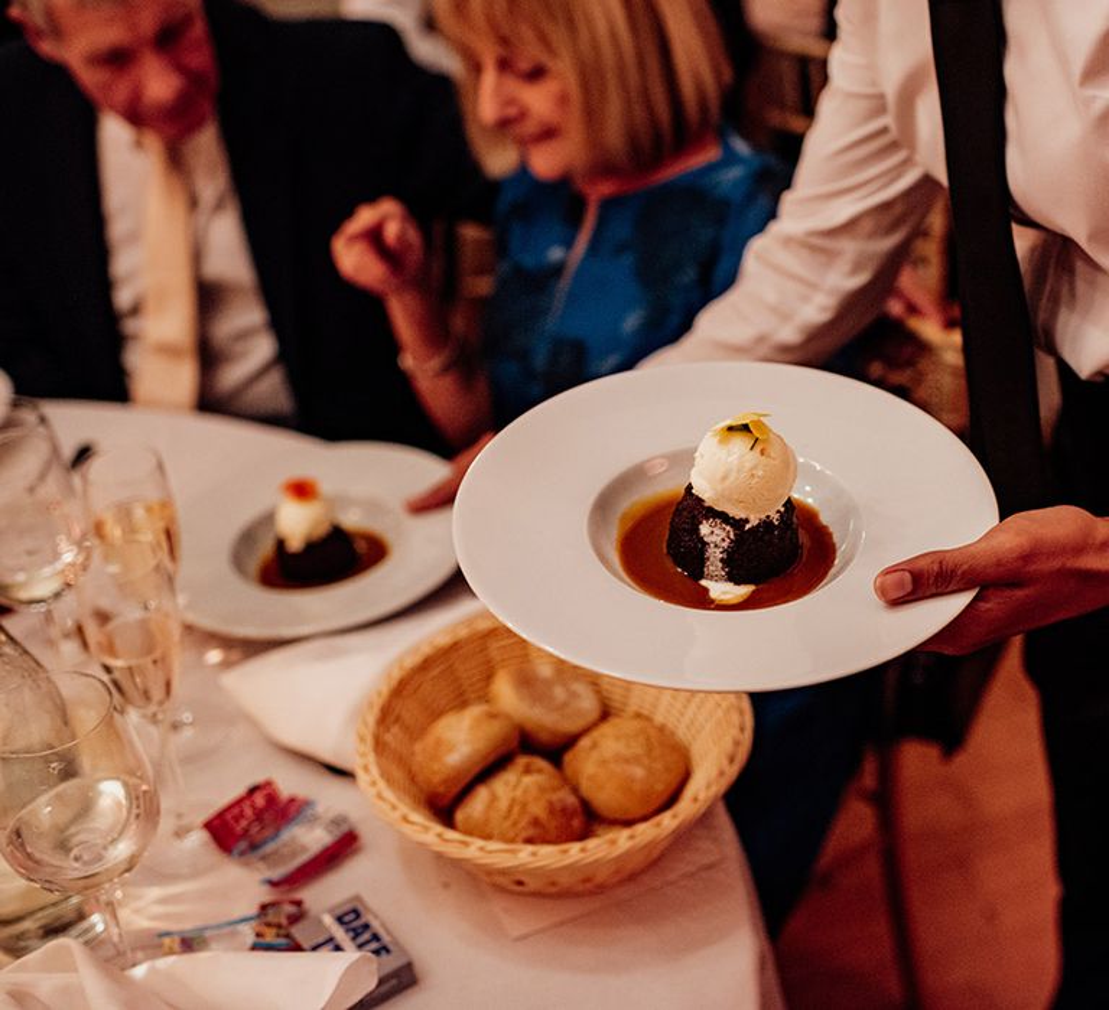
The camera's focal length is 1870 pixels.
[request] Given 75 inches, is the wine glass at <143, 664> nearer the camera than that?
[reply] Yep.
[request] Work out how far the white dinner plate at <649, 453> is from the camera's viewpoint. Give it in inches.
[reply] 44.0 inches.
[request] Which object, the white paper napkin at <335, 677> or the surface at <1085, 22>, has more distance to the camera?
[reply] The white paper napkin at <335, 677>.
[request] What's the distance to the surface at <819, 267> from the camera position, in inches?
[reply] 53.6 inches.
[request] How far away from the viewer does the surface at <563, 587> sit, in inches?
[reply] 40.1 inches.
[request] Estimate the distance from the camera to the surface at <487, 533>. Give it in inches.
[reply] 40.7 inches.
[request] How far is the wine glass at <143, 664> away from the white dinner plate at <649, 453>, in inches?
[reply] 13.6 inches.
